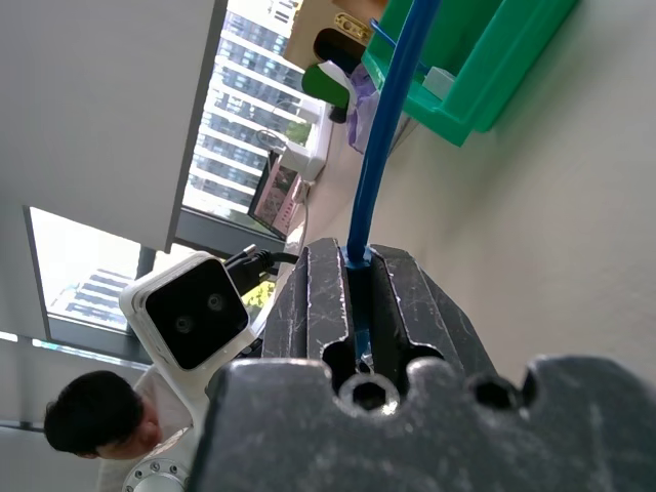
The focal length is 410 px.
between pixel x=85, y=200 and pixel x=530, y=207 which is further from camera
Answer: pixel x=85, y=200
How far is pixel x=169, y=362 from pixel x=166, y=165? I need it in inches.
Answer: approx. 33.9 inches
which is deeper pixel x=346, y=186 or pixel x=169, y=362
Answer: pixel x=346, y=186
Give the depth of pixel x=500, y=91 relative to the camera. I need it in inches.
Answer: approx. 9.9 inches
Which is nearer to the camera, would you say: pixel x=166, y=165 or pixel x=639, y=126?
Answer: pixel x=639, y=126
Measure pixel x=346, y=186 to pixel x=85, y=200, straight line. I need it in inches.
Answer: approx. 31.5 inches
